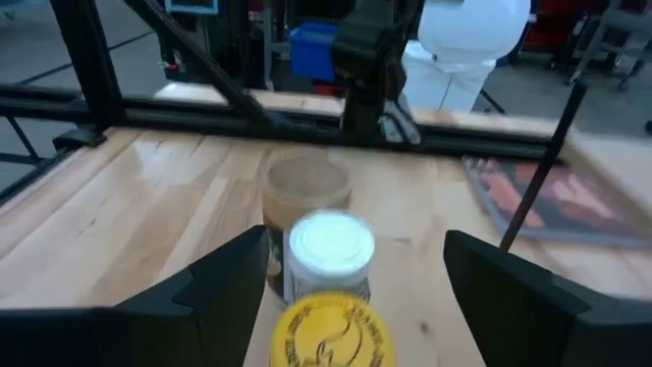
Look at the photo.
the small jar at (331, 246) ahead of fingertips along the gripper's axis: 5.0 cm
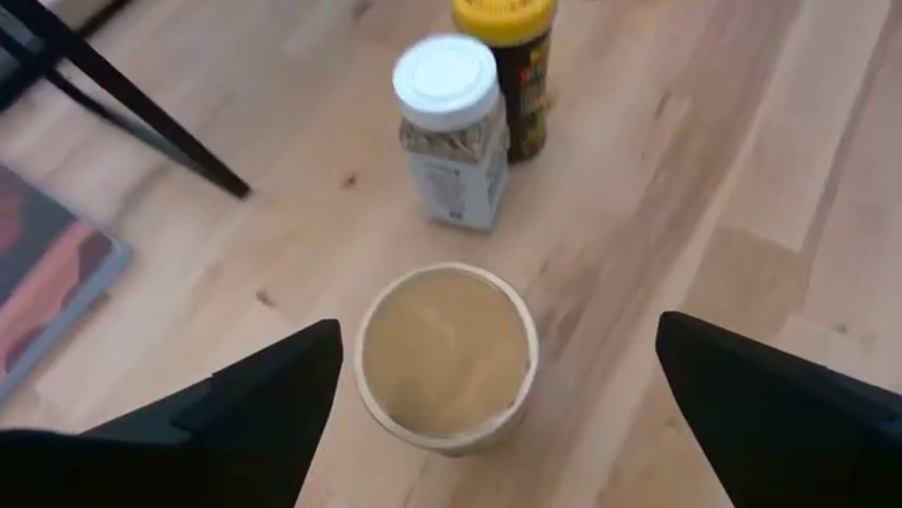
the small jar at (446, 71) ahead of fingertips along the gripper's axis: 11.2 cm
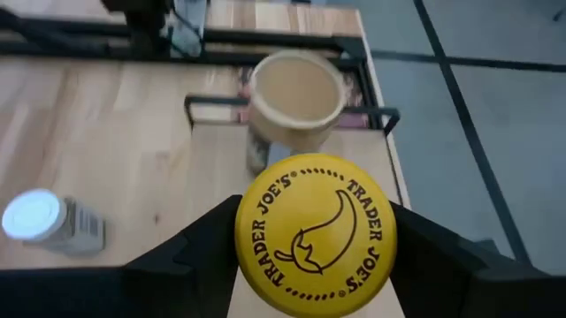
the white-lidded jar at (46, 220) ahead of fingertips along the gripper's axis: 12.6 cm
